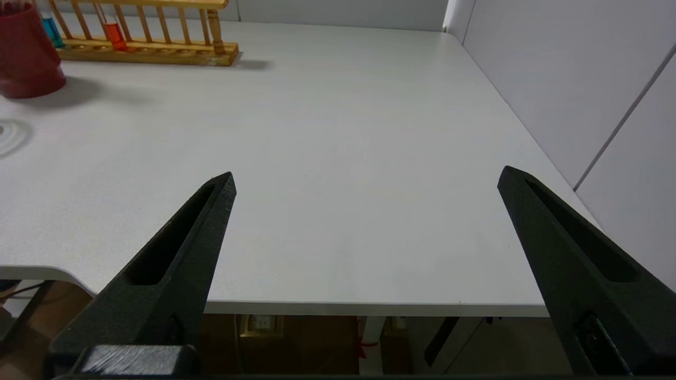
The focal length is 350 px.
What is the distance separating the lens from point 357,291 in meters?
0.235

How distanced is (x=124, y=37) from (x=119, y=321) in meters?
0.589

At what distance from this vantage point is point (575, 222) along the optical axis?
0.093 metres

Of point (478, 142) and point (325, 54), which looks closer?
point (478, 142)

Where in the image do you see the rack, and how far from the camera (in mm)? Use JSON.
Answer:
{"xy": [159, 53], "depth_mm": 496}

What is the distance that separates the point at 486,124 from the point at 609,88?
0.443 ft

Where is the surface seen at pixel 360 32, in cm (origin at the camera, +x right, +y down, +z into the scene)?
(3.9, -30.9, 65.3)

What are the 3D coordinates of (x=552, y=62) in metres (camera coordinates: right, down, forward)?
(0.236, -0.146, 0.379)

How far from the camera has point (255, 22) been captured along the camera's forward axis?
0.667 metres

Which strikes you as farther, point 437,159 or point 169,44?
point 169,44

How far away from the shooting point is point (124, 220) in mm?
272

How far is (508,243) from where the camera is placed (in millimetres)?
276

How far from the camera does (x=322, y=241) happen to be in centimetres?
26.6

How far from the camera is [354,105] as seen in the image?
1.440 ft

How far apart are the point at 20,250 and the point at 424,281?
292mm

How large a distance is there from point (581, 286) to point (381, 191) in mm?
237

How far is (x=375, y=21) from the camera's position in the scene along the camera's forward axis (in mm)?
670

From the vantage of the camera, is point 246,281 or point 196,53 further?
point 196,53
